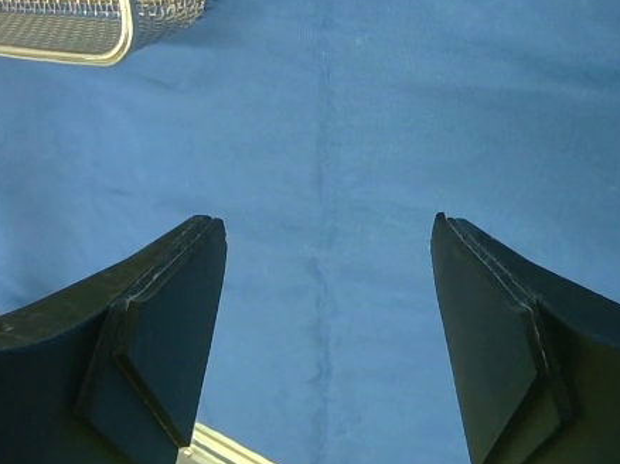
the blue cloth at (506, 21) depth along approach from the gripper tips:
10 centimeters
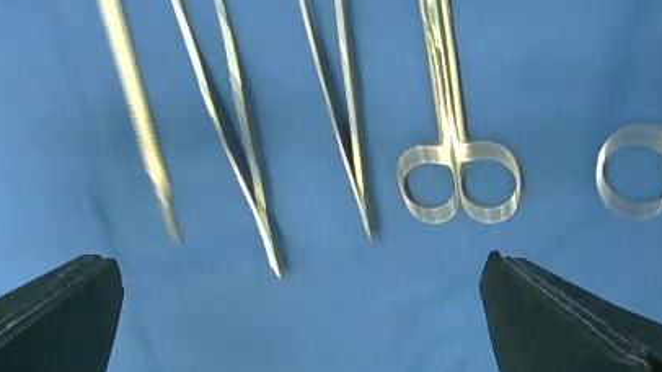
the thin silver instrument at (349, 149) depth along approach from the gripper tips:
10 centimeters
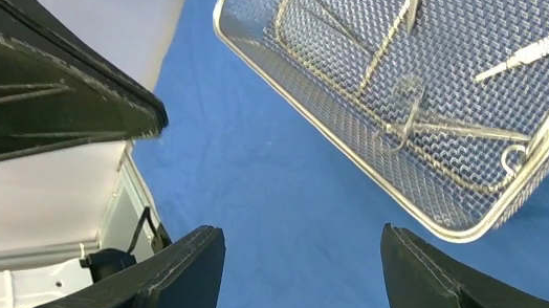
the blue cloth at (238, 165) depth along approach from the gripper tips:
26 centimeters
